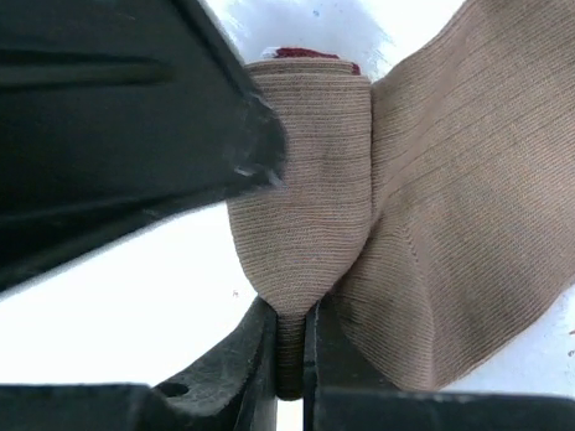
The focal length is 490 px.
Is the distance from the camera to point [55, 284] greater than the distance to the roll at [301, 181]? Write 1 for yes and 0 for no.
1
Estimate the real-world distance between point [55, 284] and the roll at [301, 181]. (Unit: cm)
12.0 cm
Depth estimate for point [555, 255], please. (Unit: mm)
127 mm
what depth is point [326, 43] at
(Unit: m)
0.148 m
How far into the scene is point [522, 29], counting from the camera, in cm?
12.9 cm
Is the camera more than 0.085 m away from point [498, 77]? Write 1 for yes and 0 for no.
1
